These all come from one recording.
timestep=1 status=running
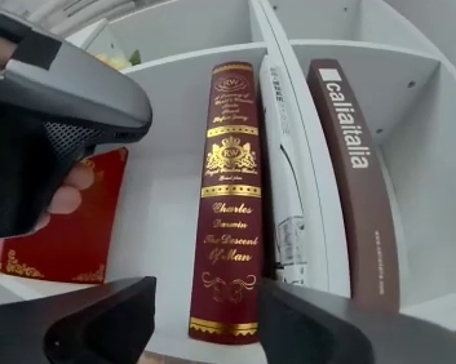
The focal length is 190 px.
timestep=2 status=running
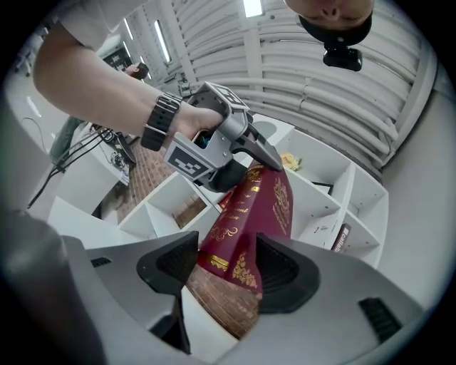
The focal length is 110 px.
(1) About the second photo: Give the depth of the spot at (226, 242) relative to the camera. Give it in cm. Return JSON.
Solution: {"value_cm": 9.9}
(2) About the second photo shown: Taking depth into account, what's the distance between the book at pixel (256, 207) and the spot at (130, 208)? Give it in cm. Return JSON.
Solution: {"value_cm": 135.0}
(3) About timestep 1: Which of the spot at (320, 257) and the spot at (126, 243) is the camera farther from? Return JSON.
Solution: {"value": "spot at (126, 243)"}
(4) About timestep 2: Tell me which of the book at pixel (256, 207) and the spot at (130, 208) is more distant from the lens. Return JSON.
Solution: {"value": "spot at (130, 208)"}
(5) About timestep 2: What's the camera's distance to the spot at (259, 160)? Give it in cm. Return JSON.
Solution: {"value_cm": 17.1}
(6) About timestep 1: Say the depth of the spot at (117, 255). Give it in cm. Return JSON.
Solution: {"value_cm": 37.3}
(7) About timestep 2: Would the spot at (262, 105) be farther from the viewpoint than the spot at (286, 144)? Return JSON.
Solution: {"value": true}
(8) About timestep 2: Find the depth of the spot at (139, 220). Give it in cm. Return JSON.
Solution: {"value_cm": 48.4}
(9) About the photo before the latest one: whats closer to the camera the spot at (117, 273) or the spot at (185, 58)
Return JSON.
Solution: {"value": "spot at (185, 58)"}
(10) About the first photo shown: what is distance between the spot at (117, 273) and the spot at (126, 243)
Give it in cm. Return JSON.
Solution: {"value_cm": 6.7}
